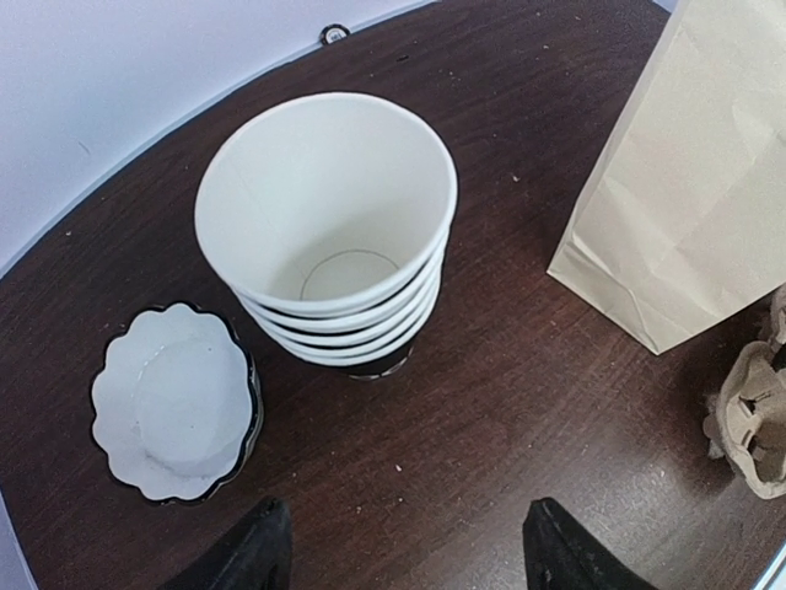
Query: how much further forward from the jaw tips to the paper bag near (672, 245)
[a] 7 cm
[b] 13 cm
Result: b
Query: Is the paper bag located on the left relative to the gripper in this image?
[a] Yes
[b] No
Result: b
